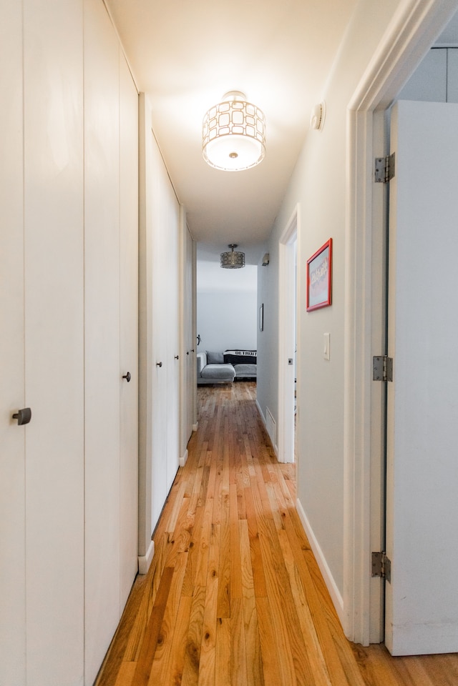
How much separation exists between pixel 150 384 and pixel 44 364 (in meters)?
0.85

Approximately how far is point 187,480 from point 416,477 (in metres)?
1.86

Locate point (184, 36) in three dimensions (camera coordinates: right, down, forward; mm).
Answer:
(-173, -1210, 1244)

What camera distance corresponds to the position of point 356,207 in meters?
1.16

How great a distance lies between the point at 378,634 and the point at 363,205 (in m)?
1.59

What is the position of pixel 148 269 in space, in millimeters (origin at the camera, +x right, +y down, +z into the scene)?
(-403, -367, 1582)

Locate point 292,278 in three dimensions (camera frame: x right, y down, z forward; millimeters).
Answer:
(591, -604, 2947)

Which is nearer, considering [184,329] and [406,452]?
[406,452]

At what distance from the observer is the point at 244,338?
8789mm

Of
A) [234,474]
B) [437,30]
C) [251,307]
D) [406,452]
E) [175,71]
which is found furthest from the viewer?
[251,307]

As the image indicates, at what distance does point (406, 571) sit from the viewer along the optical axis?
3.72 ft

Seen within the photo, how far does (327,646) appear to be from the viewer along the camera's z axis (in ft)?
3.82

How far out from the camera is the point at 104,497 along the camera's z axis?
3.64ft

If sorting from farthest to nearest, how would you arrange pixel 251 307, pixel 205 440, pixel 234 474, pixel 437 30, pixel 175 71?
pixel 251 307 → pixel 205 440 → pixel 234 474 → pixel 175 71 → pixel 437 30

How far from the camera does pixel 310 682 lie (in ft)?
3.43

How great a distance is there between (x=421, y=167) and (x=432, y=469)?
1.07m

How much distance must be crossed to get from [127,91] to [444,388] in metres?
1.75

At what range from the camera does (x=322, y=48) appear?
1.30m

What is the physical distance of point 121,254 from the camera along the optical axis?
1.30 meters

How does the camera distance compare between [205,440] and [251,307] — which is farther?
[251,307]

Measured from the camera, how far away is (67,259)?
86 centimetres

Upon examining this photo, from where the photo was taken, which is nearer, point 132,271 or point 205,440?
point 132,271

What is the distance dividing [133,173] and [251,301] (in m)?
7.41
